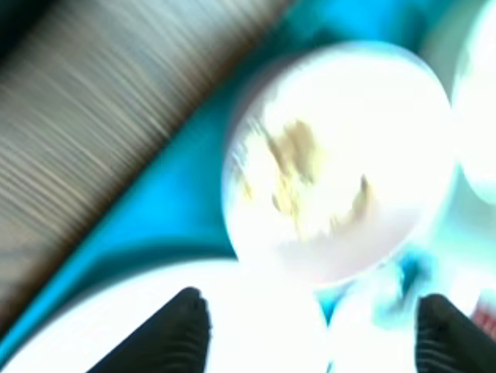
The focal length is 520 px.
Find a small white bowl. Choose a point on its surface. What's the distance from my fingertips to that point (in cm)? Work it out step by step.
Where the fingertips would meet: pixel (308, 312), depth ≈ 9.5 cm
Small white bowl: pixel (360, 89), depth ≈ 25.5 cm
Forward = object depth - fingertip depth = 25.5 - 9.5 = 16.0 cm
Right of the fingertips ≈ 2.4 cm
Down from the fingertips ≈ -5.4 cm
Straight-line distance = sqrt(forward^2 + right^2 + down^2) = sqrt(16.0^2 + 2.4^2 + (-5.4)^2) = 17.1 cm
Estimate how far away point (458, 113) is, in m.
0.269
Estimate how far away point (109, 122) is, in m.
0.220
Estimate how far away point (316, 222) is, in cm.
27.1
